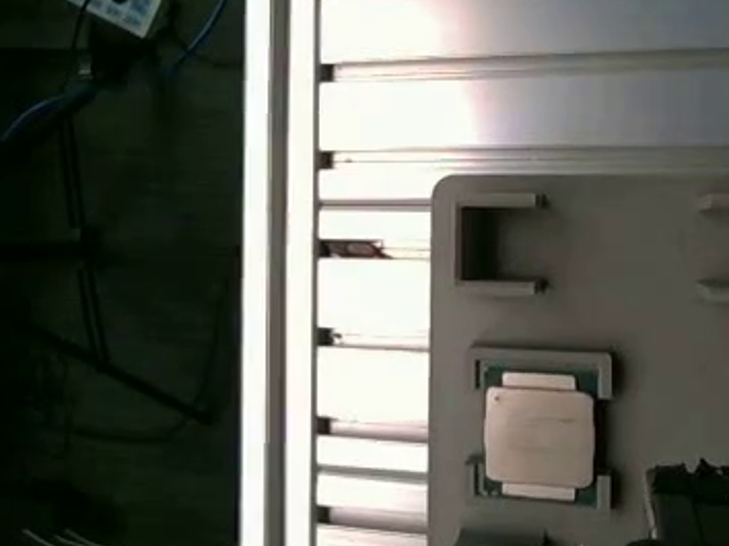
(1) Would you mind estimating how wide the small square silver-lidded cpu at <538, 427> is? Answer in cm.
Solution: Roughly 4.1 cm.
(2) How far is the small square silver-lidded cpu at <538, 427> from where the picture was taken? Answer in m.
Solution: Roughly 0.313 m.
